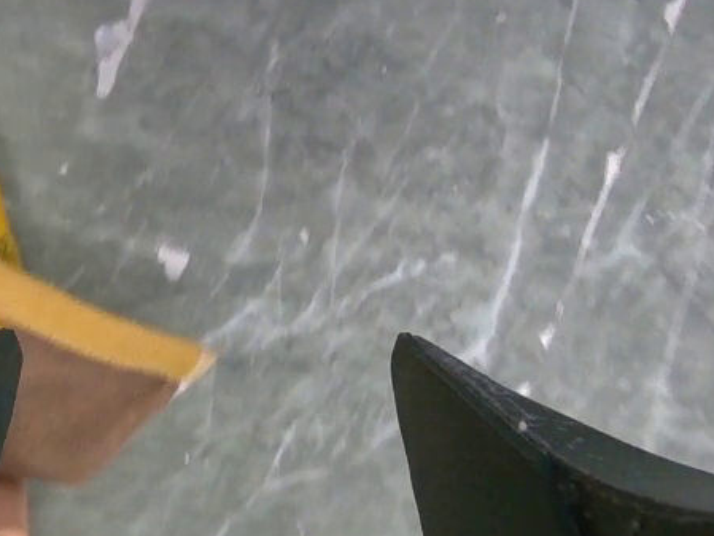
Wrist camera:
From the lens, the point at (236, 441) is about 276 mm away.
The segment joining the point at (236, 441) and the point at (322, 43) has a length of 161 mm.
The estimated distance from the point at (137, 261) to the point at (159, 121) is 52 mm.
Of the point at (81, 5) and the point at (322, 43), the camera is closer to the point at (81, 5).
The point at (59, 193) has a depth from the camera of 228 mm.
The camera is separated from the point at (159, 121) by 240 mm.
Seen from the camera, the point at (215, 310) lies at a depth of 262 mm.
